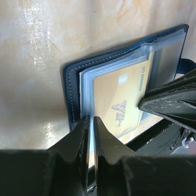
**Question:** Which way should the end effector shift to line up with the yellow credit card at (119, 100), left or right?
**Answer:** right

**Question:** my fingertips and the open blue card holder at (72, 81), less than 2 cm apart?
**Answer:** nope

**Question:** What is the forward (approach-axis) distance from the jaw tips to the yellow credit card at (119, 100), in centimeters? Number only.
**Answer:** 1.9

